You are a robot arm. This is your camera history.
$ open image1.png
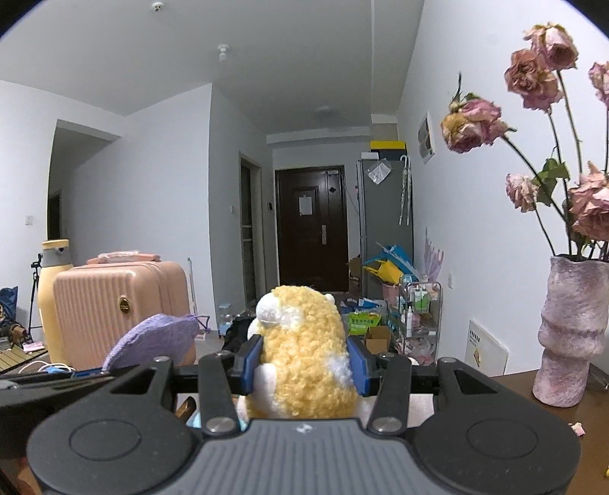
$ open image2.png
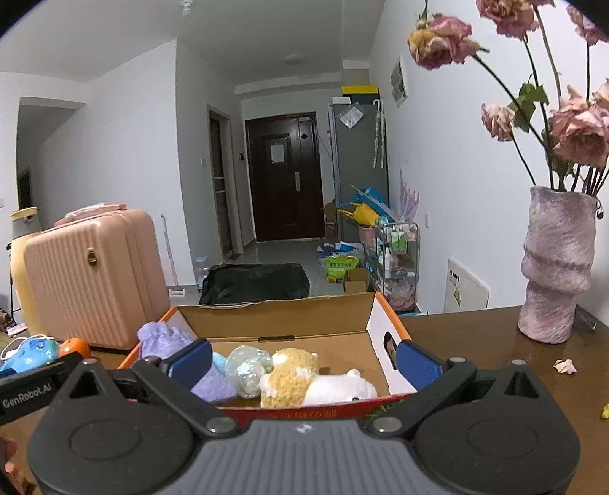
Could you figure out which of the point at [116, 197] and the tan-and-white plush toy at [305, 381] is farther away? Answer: the point at [116, 197]
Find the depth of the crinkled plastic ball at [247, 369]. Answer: 30cm
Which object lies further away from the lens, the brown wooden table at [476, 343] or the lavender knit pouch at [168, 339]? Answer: the brown wooden table
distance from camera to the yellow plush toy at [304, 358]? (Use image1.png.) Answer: 12cm
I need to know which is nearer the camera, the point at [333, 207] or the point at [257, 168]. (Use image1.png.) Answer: the point at [257, 168]
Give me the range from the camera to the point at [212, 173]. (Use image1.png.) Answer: 267cm
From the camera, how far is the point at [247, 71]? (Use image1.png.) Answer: 231cm
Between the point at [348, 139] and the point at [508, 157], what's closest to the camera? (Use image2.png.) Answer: the point at [508, 157]
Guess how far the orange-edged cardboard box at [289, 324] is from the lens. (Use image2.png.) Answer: 45cm
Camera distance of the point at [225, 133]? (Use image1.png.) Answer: 288cm
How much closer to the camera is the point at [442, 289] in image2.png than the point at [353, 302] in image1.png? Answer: 168cm
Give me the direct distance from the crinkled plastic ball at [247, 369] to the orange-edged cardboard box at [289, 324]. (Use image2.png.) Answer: 15cm
